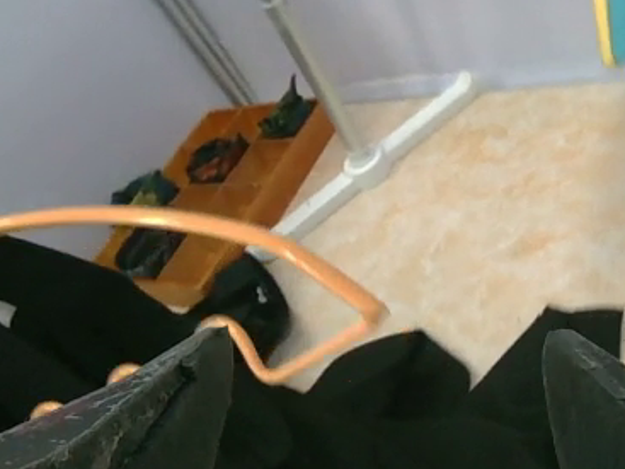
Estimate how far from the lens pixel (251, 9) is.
Close to 1027 millimetres.
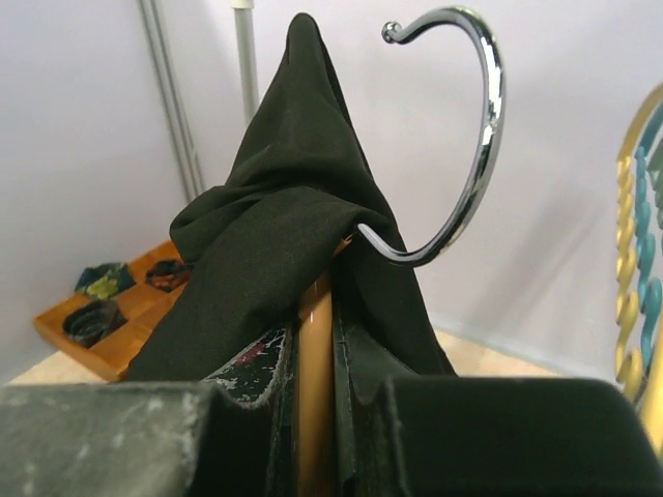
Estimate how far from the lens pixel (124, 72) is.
Close to 753 millimetres.
